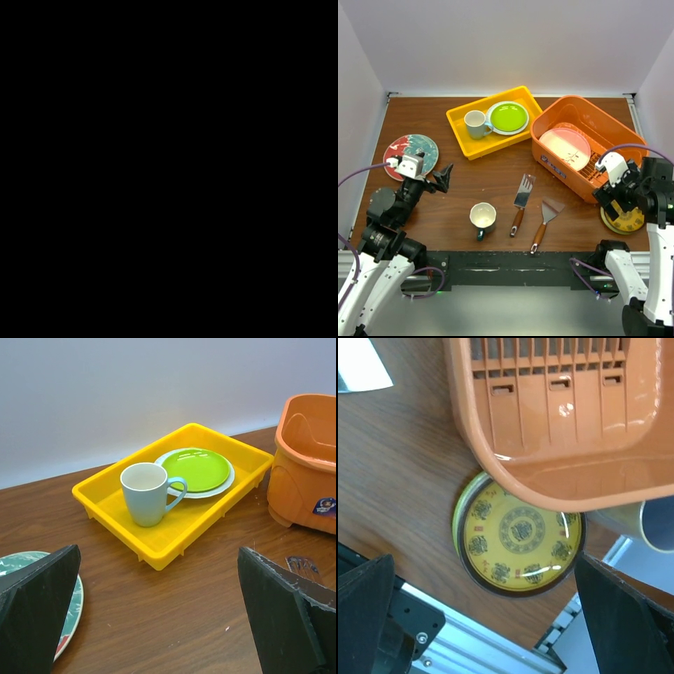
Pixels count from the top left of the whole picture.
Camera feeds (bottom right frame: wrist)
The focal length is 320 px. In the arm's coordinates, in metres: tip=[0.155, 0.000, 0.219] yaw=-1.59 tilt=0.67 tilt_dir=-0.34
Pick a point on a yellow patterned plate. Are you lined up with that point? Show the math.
Yellow patterned plate: at (518, 532)
Going straight down, the gripper lands at: (438, 490)
Error right in the image ≈ 0.087 m
Error up in the image ≈ -0.048 m
Image right, in the arm's axes = (cos(yaw), sin(yaw)) = (cos(-1.59), sin(-1.59)) = (-0.019, -1.000)
Image up, in the arm's axes = (-sin(yaw), cos(yaw)) = (1.000, -0.019)
Move = error right · image right + error up · image up = 0.087 · (-0.019, -1.000) + (-0.048) · (1.000, -0.019) = (-0.050, -0.086) m
Target = tip + move = (0.155, 0.000) + (-0.050, -0.086) = (0.105, -0.086) m
Length of the move = √((-0.050)² + (-0.086)²) = 0.099 m
Lined up (within 0.02 m)? 0.099 ≥ 0.02, so no
